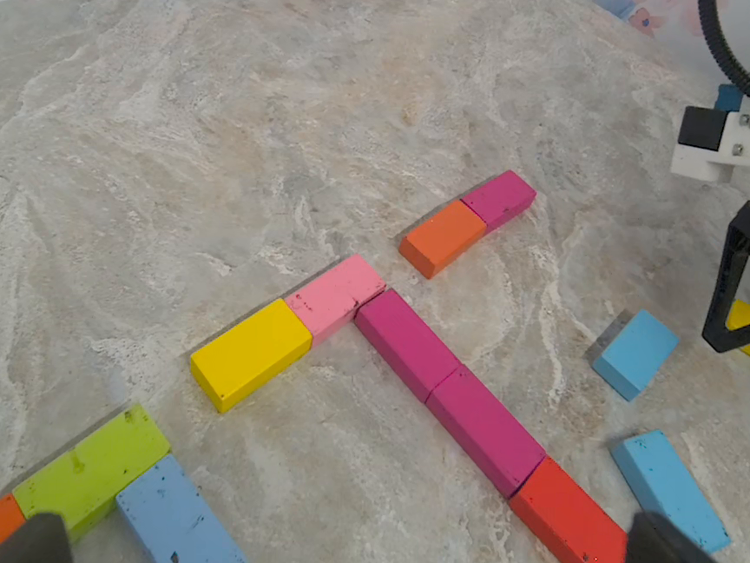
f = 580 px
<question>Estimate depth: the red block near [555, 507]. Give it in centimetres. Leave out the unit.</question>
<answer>28.6</answer>
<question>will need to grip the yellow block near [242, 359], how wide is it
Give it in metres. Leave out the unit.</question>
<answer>0.033</answer>
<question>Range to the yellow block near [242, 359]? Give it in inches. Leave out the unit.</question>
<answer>12.1</answer>
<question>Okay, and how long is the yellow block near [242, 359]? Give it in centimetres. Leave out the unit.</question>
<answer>6.1</answer>
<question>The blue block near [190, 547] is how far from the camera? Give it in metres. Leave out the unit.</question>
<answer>0.248</answer>
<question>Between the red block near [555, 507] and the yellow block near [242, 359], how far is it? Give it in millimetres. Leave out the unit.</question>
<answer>171</answer>
